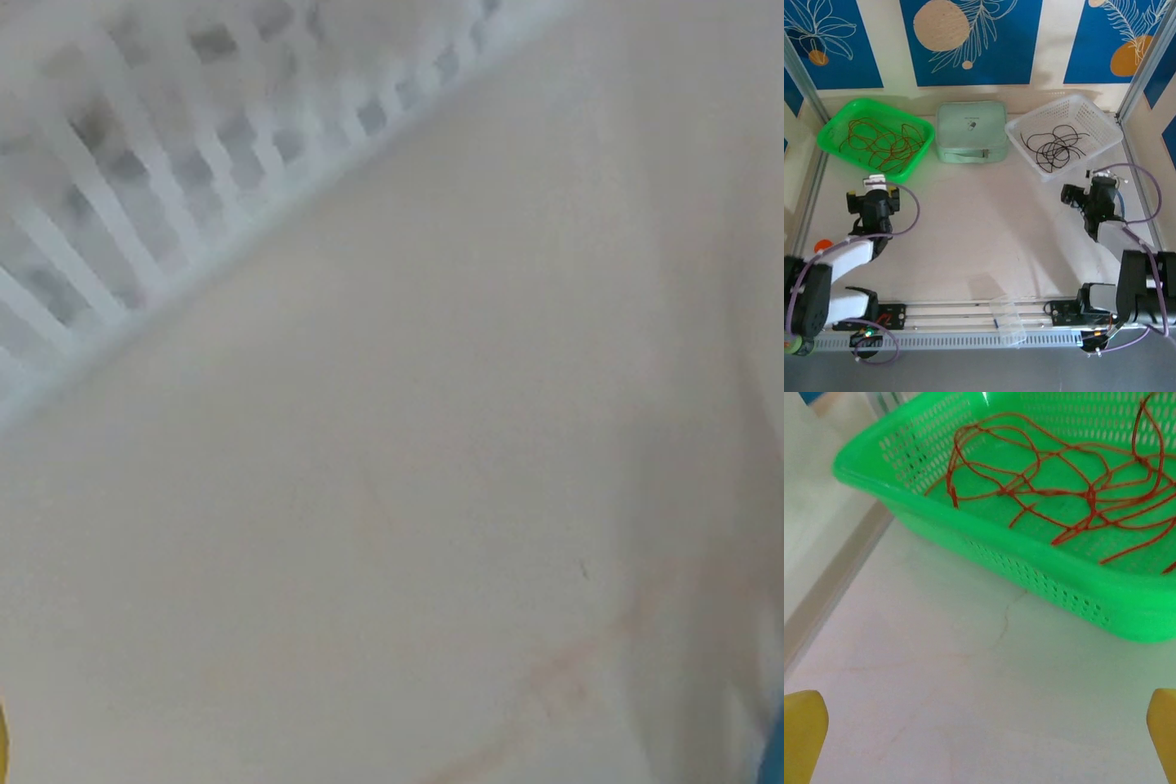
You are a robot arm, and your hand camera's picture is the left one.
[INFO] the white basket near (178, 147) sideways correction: Left by 3.6 centimeters.
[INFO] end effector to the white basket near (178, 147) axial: 8.2 centimeters.
